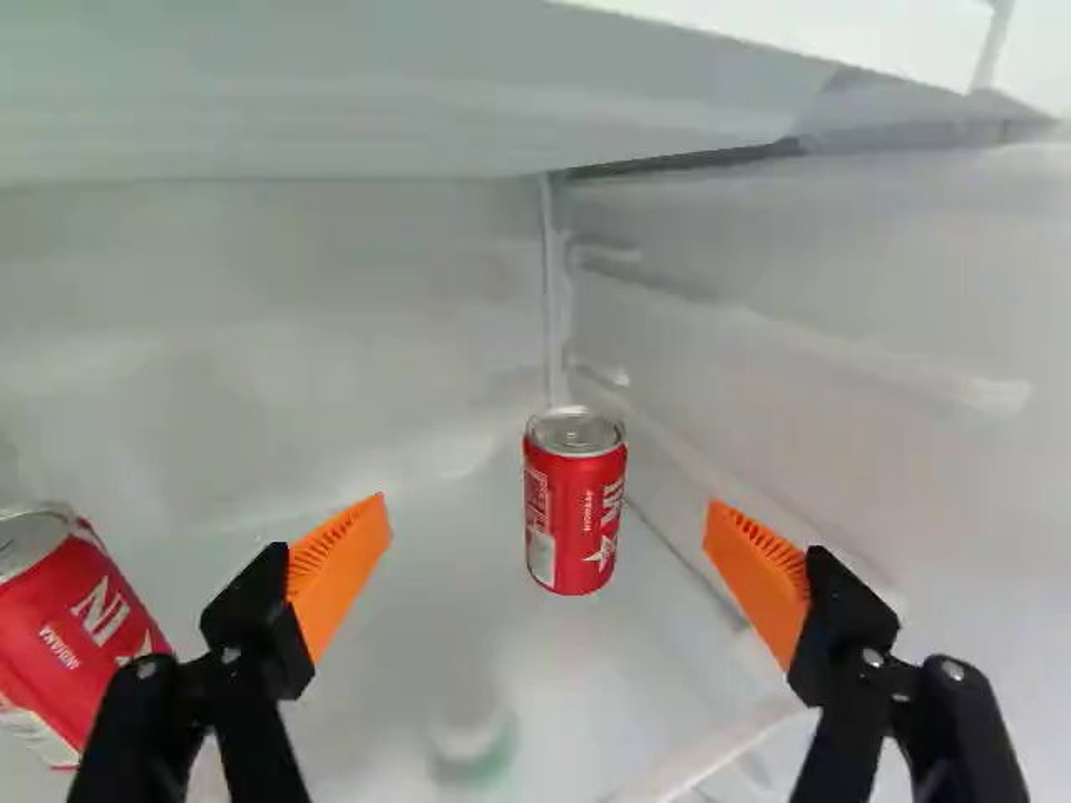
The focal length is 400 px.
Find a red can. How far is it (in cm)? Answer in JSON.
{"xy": [574, 447], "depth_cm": 20.5}
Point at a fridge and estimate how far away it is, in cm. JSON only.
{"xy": [322, 241], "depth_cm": 26.6}
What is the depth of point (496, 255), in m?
0.315
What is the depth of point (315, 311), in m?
0.279
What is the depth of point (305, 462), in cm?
31.1
